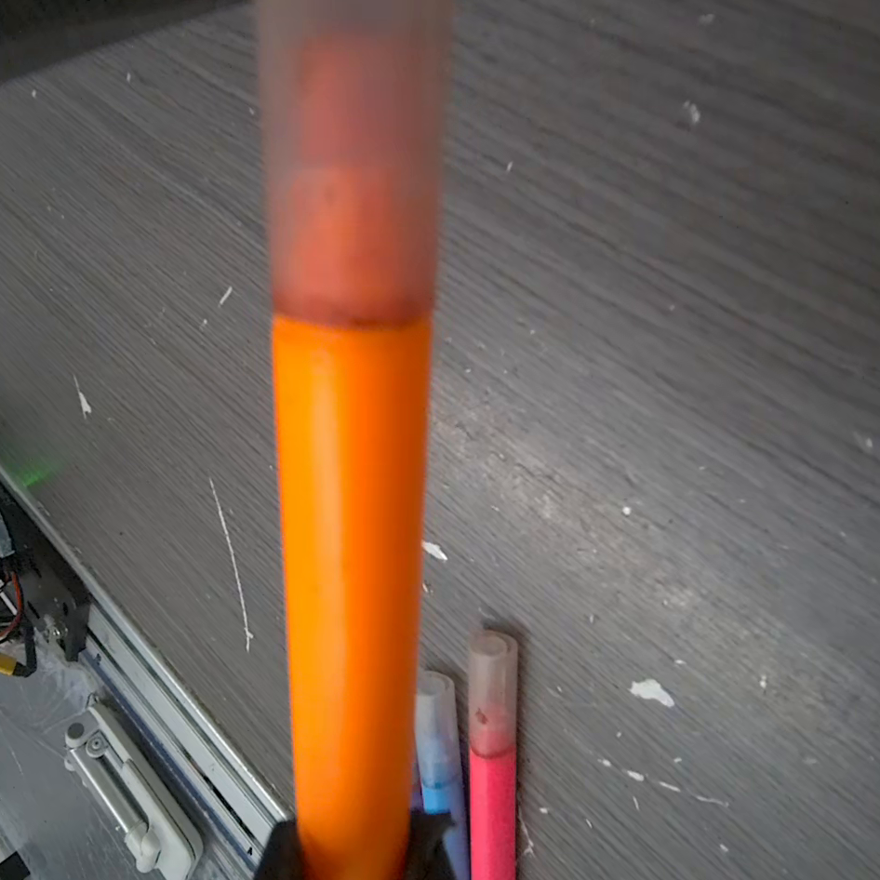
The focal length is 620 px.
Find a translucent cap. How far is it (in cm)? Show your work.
Location: (494, 647)
Edge pixels: (492, 631), (492, 754)
Size in the image = 754 − 631 = 123 px
Actual size ≈ 3.7 cm
Distance from the camera = focal length × actual size ÷ size in the image = 620 × 3.7 ÷ 123 = 18.7 cm
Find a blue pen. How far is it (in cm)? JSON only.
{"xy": [437, 722], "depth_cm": 21.3}
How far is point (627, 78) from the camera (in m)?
0.133
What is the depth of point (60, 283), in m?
0.298
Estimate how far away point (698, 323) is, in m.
0.139
